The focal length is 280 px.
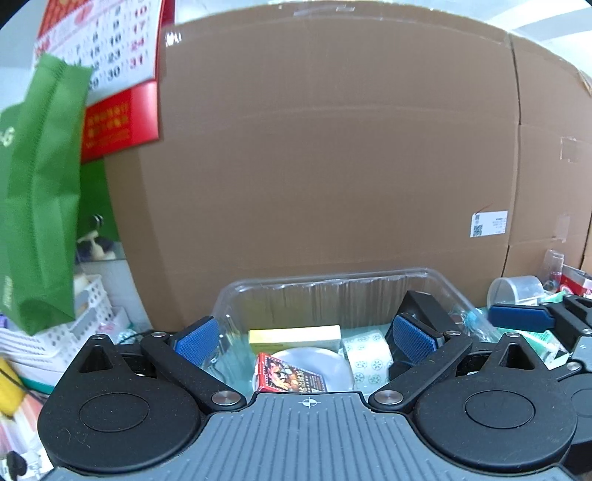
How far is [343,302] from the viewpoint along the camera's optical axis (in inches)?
15.55

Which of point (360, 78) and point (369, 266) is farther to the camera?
point (369, 266)

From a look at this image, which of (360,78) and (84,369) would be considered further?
(360,78)

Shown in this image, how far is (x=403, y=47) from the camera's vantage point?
0.927 feet

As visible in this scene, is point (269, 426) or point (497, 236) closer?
point (269, 426)

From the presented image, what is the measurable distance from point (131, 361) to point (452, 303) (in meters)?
0.346

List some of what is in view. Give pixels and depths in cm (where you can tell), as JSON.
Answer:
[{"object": "big cardboard box", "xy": [333, 148], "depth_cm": 34.1}, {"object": "clear plastic tray", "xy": [333, 285]}]

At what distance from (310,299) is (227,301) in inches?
4.63

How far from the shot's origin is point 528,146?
1.084 ft

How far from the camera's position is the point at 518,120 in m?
0.314

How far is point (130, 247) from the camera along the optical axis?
392 millimetres

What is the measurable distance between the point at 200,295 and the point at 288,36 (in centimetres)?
40.9

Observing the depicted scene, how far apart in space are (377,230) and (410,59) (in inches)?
9.90

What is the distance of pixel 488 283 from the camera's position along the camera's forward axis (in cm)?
43.3

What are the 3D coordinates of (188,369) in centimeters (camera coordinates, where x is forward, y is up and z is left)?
(7.2, -3.5, 3.6)

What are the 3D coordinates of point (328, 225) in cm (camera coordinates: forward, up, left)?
(38.2, 3.6, -2.9)

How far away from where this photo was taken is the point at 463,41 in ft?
0.885

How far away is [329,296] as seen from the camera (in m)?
0.391
